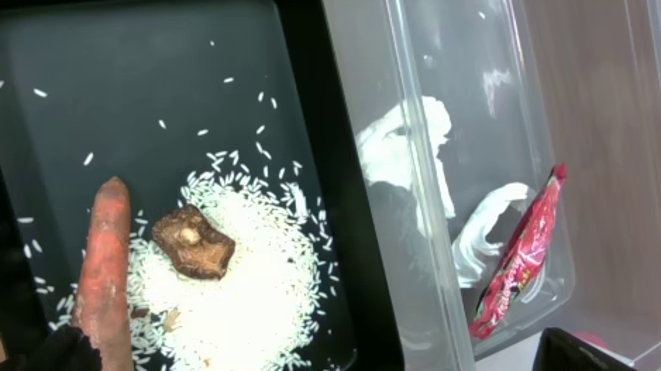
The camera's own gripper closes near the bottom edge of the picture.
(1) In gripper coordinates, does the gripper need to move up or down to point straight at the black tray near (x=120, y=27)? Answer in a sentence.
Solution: To aim directly at the black tray near (x=120, y=27), the end effector must shift, in its own frame, up.
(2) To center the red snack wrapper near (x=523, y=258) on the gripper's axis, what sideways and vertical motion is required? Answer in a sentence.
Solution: Aligning the claw with the red snack wrapper near (x=523, y=258) in the gripper frame takes 140 mm right and 104 mm down.
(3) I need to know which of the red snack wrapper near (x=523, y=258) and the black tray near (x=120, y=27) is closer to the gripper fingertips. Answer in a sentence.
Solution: Considering the red snack wrapper near (x=523, y=258) and the black tray near (x=120, y=27), the one nearest the gripper tips turns out to be the black tray.
